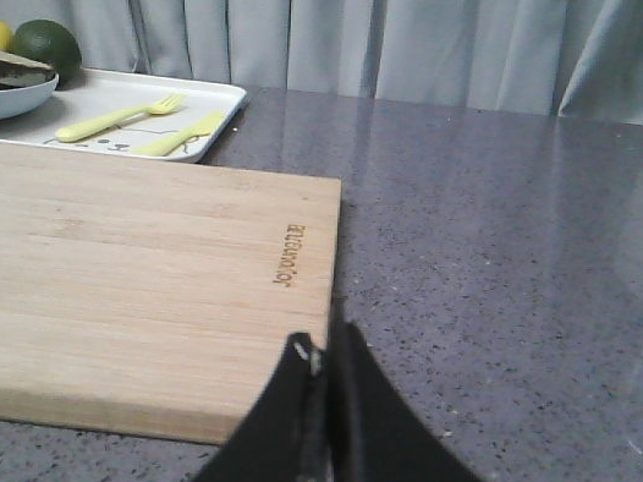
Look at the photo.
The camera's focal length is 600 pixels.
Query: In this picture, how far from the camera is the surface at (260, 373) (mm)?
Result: 232 millimeters.
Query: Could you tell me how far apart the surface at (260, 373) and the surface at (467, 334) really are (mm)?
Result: 115 millimeters.
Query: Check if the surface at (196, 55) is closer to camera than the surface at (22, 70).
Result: No.
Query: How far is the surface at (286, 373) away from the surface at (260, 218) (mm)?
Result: 264 millimeters.
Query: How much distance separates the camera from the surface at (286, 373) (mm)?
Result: 95 millimeters.
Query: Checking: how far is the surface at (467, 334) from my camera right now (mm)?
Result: 298 millimeters.
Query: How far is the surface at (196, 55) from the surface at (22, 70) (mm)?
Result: 275 millimeters.
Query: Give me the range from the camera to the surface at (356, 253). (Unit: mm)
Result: 363 millimeters.
